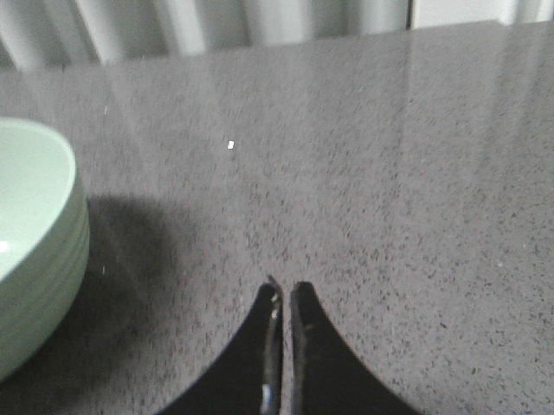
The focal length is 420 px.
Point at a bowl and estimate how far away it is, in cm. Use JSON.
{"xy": [43, 202], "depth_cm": 29.5}
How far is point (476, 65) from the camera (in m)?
0.487
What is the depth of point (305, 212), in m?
0.328
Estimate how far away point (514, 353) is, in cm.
22.8
